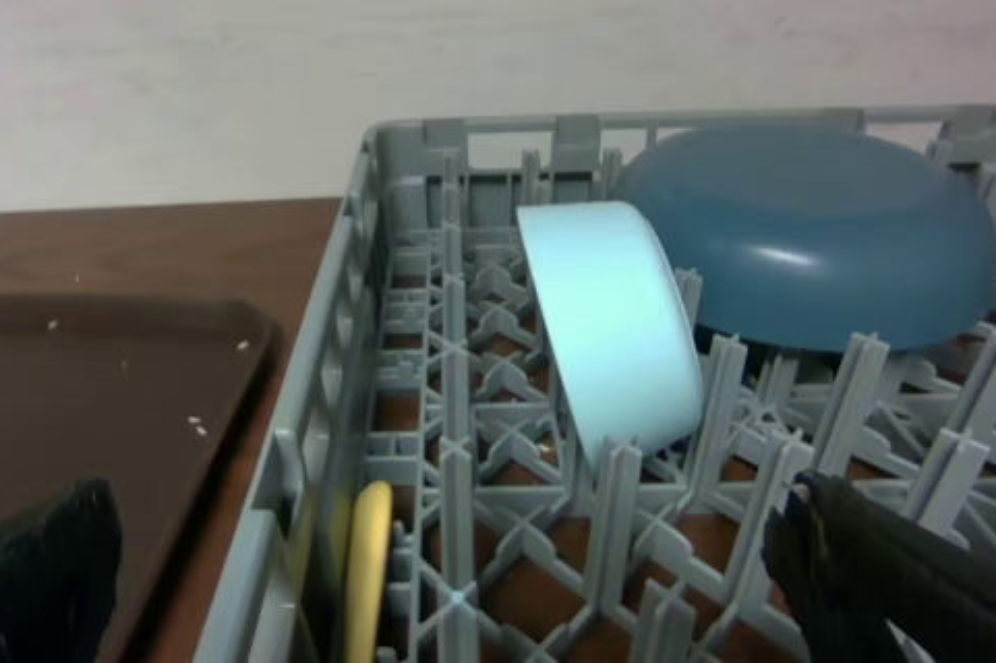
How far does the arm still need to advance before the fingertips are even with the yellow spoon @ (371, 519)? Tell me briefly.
The along-axis distance from the fingertips to the yellow spoon @ (371, 519) works out to 132mm.

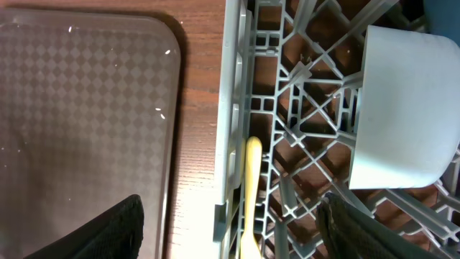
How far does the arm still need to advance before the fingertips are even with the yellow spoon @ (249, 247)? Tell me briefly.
The along-axis distance from the fingertips to the yellow spoon @ (249, 247) works out to 110mm.

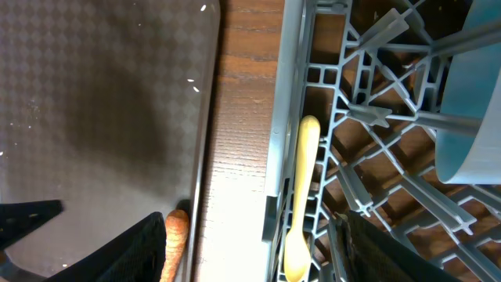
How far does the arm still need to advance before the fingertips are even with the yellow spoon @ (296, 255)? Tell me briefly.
The along-axis distance from the fingertips to the yellow spoon @ (296, 255) works out to 103mm.

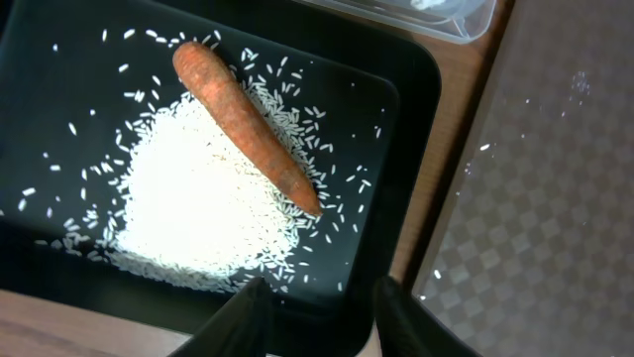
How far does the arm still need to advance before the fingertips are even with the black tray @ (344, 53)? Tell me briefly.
The along-axis distance from the fingertips to the black tray @ (344, 53) works out to 145mm.

